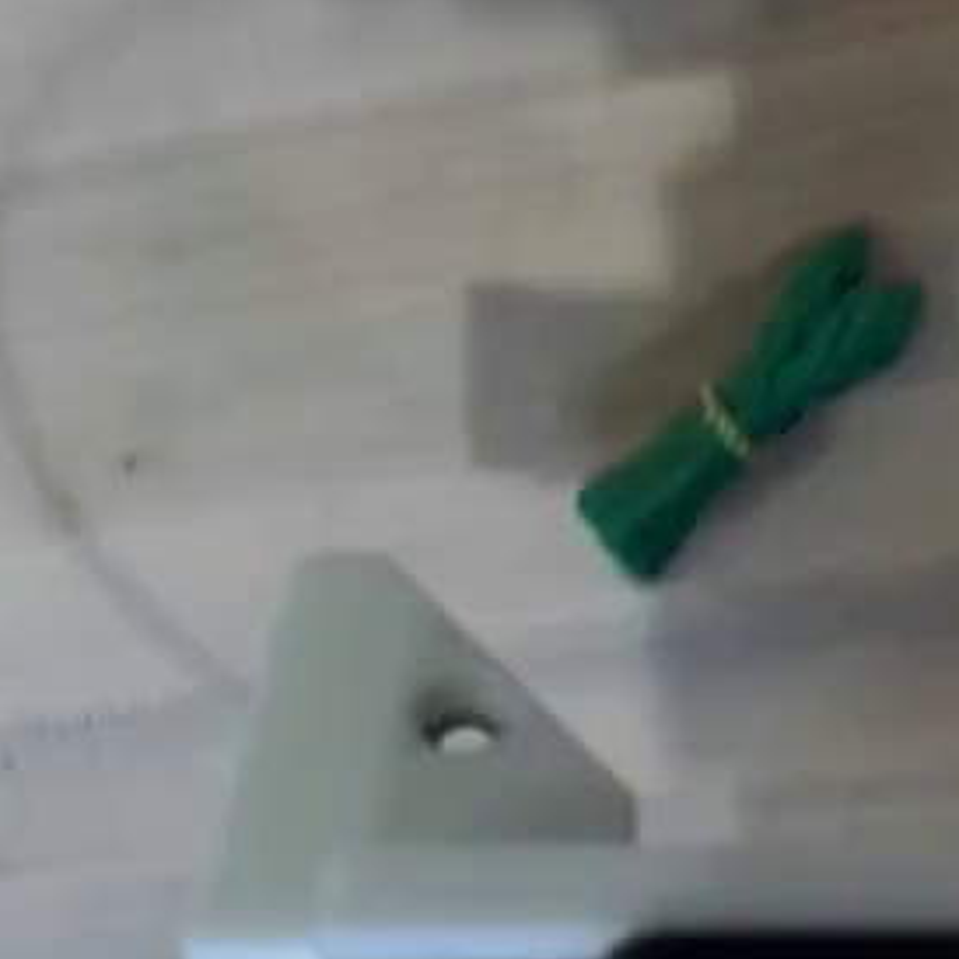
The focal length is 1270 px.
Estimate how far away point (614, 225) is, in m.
0.311
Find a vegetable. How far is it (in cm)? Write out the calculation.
Position in the image: (750, 400)
Edge pixels: (608, 547), (876, 280)
Span in pixels = sqrt((876 - 608)^2 + (547 - 280)^2) = 378 px
Physical span ≈ 9.0 cm
Distance from the camera = focal length * physical span / span in pixels = 1270 * 9.0 / 378 = 30.2 cm
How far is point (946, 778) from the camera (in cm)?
34.6
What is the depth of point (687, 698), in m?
0.342
